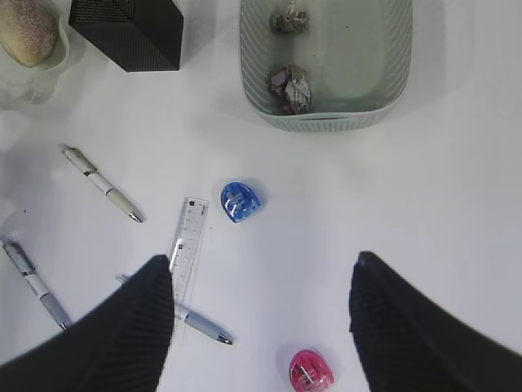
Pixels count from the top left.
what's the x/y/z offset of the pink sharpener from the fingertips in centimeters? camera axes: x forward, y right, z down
(26.4, 4.8, 15.9)
